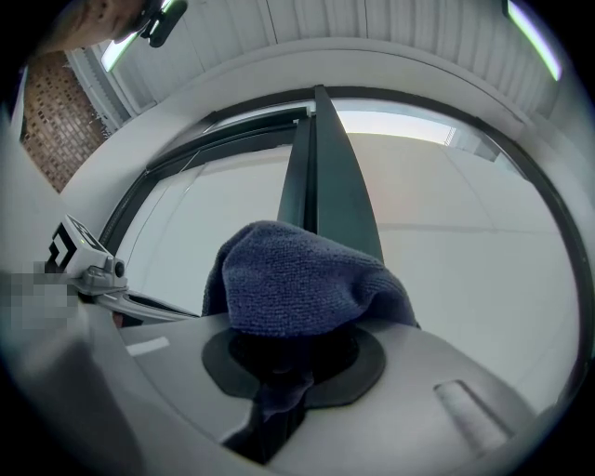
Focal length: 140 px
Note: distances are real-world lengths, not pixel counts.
Distance from the point at (390, 241) to the point at (206, 198)? Approximately 45 cm.
The point at (257, 111) vs the point at (328, 314): is the first one nearer the camera? No.
From the point at (257, 111), how far is the point at (323, 120)? Approximately 105 cm.
What distance separates the point at (219, 152) from the camera? Approximately 43 cm.
